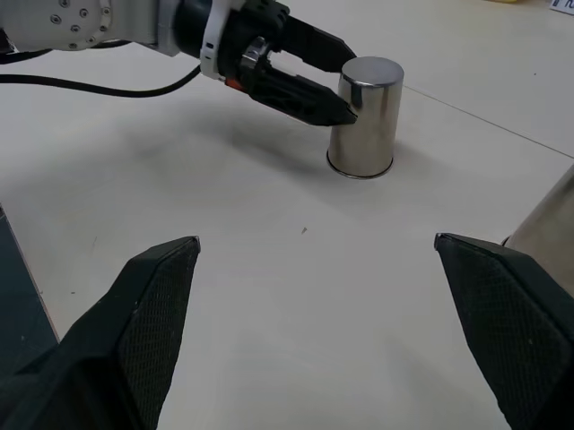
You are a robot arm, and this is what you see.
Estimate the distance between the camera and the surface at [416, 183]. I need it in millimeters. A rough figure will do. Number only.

270

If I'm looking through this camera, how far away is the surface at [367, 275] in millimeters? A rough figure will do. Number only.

215

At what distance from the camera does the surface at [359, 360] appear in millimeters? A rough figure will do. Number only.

169

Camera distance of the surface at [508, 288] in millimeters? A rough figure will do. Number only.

70

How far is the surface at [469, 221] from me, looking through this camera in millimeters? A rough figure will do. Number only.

242

